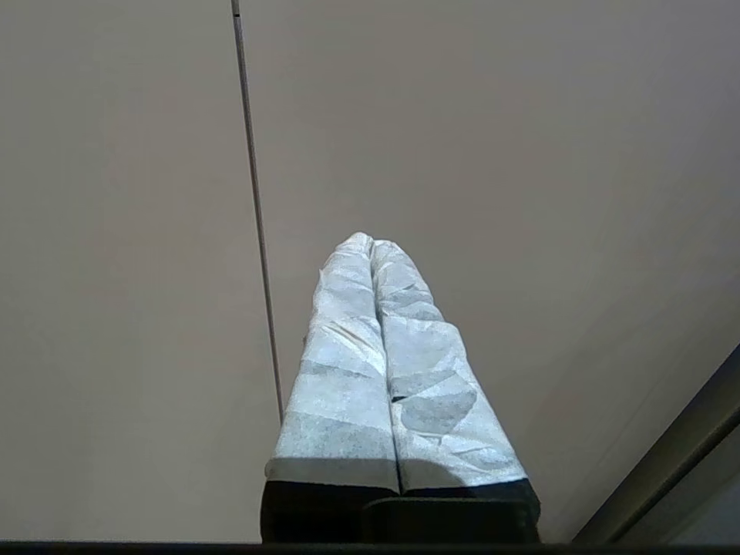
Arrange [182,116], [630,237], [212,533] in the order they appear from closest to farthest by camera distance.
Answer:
[182,116], [630,237], [212,533]

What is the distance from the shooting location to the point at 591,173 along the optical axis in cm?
48.5

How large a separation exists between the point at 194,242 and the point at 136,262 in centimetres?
5.6

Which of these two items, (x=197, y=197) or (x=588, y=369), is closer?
(x=197, y=197)

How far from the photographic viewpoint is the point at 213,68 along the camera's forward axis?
359 mm

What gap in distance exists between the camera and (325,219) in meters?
0.460

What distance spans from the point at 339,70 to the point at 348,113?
0.035m

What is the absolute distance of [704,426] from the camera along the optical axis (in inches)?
30.85

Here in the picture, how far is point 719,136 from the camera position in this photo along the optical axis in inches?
19.27

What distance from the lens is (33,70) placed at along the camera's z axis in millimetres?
331

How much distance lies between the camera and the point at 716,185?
527 mm

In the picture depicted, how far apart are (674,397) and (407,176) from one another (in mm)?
582

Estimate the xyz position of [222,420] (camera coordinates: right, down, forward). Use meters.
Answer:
(-0.182, 0.176, 0.607)

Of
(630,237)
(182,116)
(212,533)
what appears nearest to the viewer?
(182,116)

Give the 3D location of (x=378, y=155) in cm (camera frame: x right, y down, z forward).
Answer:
(0.7, -10.3, 43.1)

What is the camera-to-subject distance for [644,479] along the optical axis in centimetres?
85.2

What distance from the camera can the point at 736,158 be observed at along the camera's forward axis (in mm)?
511

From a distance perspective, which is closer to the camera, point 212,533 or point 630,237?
point 630,237

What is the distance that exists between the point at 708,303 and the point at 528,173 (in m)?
0.343

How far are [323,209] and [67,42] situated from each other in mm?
228

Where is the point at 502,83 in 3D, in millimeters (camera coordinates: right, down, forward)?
(103, -153, 412)

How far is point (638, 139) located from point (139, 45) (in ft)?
1.381

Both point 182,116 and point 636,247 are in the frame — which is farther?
point 636,247
